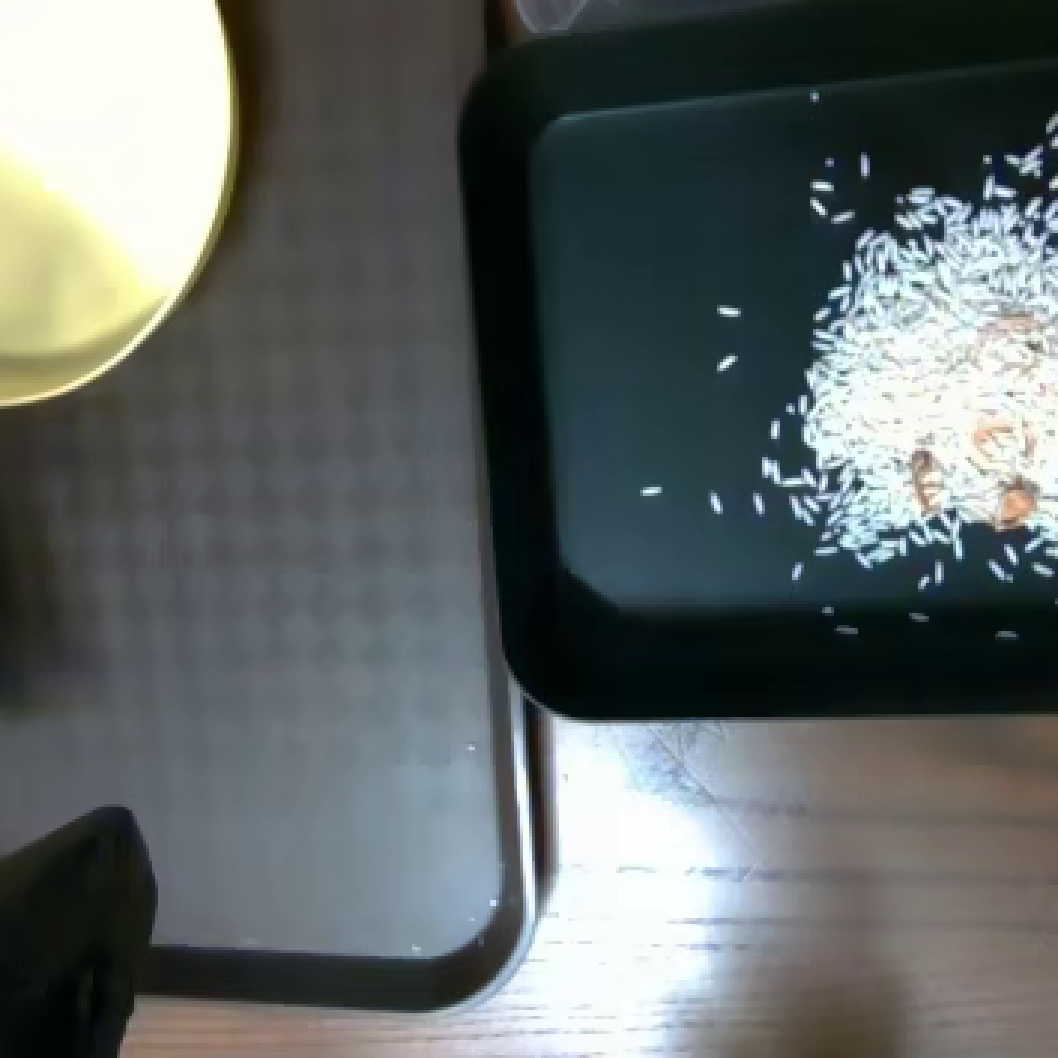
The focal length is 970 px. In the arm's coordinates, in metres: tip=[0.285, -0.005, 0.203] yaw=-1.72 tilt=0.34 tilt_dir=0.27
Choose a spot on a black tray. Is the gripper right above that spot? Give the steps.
Black tray: at (650, 138)
Going straight down, the gripper lands at: (710, 564)
Gap right in the image ~ -0.019 m
Gap up in the image ~ 0.129 m
Image right, in the arm's axes = (cos(yaw), sin(yaw)) = (cos(-1.72), sin(-1.72)) = (-0.149, -0.989)
Image up, in the arm's axes = (-sin(yaw), cos(yaw)) = (0.989, -0.149)
Move = gap right * image right + gap up * image up = -0.019 * (-0.149, -0.989) + 0.129 * (0.989, -0.149) = (0.130, 0.000) m
New position = tip + move = (0.285, -0.005) + (0.130, 0.000) = (0.415, -0.005) m
Distance to move = sqrt(0.130**2 + 0.000**2) = 0.130 m
Lined up (within 0.02 m)? 0.130 >= 0.02, so no
